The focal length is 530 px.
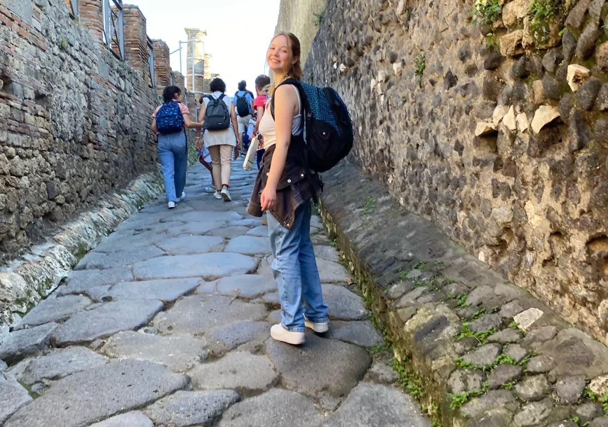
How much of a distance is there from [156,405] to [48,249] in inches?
79.8

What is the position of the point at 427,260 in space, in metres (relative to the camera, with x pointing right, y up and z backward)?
(0.62, -0.24, -2.66)

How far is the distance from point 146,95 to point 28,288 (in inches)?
210

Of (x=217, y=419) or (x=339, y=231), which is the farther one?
(x=339, y=231)

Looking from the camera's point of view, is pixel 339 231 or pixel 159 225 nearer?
pixel 339 231

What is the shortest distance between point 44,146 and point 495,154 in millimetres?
3119

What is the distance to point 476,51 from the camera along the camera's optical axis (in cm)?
241

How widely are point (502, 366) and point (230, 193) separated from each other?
18.1 ft

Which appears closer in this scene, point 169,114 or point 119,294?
point 119,294

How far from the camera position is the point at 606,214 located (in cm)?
155

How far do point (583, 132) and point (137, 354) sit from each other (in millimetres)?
2029

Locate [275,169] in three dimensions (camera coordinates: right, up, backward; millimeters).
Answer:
(-123, 189, -2293)

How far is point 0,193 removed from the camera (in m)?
3.05

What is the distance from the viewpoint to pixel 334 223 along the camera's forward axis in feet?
14.1

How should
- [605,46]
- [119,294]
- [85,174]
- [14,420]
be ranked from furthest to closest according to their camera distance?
[85,174], [119,294], [14,420], [605,46]

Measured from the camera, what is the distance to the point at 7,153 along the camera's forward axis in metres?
3.18

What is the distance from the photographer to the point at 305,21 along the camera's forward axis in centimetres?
880

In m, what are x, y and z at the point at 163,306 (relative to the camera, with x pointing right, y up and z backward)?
(-0.80, -0.53, -3.03)

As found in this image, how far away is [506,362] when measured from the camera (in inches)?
68.6

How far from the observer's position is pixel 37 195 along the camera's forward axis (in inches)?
143

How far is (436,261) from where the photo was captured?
2.61 m

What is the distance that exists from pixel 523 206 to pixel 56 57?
373cm

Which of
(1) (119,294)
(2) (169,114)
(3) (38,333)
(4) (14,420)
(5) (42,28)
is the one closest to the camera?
(4) (14,420)
